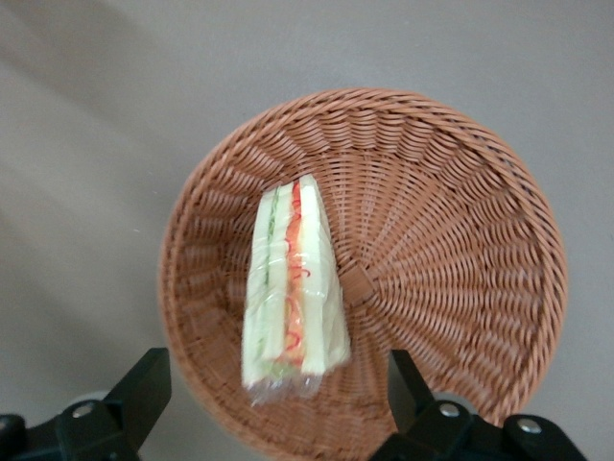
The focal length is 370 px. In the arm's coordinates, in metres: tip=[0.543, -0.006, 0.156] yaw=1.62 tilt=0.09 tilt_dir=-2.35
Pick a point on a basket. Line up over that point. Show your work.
Basket: at (451, 240)
Spot straight below the gripper: (293, 317)
Gap right in the picture ≈ 0.118 m
Gap up in the picture ≈ 0.032 m
Picture right, in the arm's axes = (cos(yaw), sin(yaw)) = (cos(1.62), sin(1.62)) = (-0.049, 0.999)
Picture up, in the arm's axes = (-sin(yaw), cos(yaw)) = (-0.999, -0.049)
Move = gap right * picture right + gap up * picture up = 0.118 * (-0.049, 0.999) + 0.032 * (-0.999, -0.049) = (-0.038, 0.116) m
New position = tip + move = (0.543, -0.006) + (-0.038, 0.116) = (0.505, 0.110) m
Length of the move = sqrt((-0.038)^2 + 0.116^2) = 0.122 m
Already lined up (within 0.02 m)? 0.122 >= 0.02, so no
